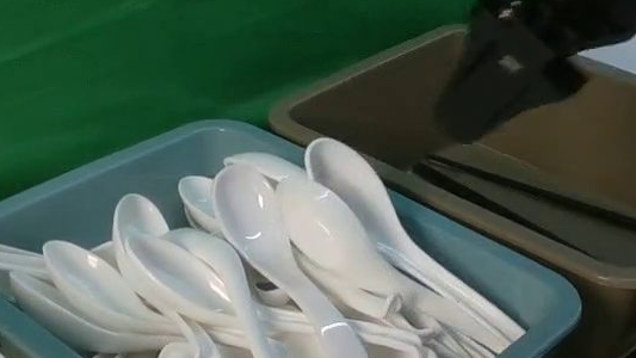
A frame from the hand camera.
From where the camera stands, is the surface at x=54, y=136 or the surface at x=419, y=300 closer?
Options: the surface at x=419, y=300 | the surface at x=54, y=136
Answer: the surface at x=419, y=300
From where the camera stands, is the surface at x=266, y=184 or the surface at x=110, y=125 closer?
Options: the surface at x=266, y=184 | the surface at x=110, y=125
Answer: the surface at x=266, y=184
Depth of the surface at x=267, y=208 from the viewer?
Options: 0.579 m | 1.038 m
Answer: 0.579 m
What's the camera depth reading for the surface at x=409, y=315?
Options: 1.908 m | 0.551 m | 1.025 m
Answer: 0.551 m
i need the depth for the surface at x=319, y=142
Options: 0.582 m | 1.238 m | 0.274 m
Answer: 0.582 m
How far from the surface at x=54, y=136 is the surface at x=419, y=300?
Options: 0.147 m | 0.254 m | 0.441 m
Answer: 0.254 m
